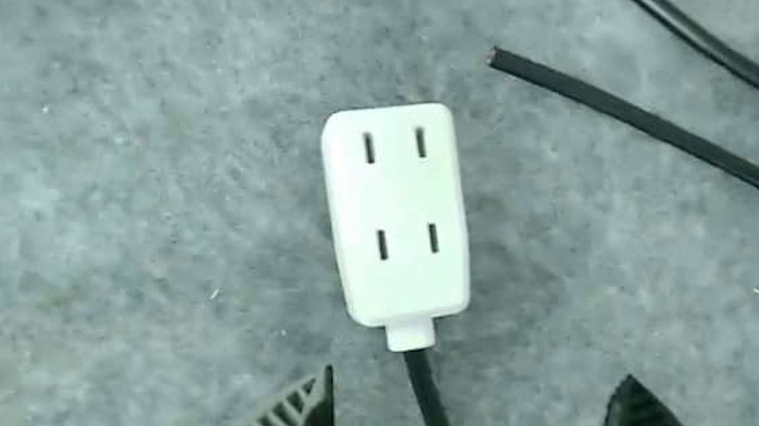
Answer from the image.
Q: What's the distance from my viewpoint to the outlet socket?
A: About 140 mm.
Q: How long is the outlet socket at its longest point?
A: About 57 mm.
Q: Before I do anything, I need to know how wide the outlet socket is.
A: About 31 mm.
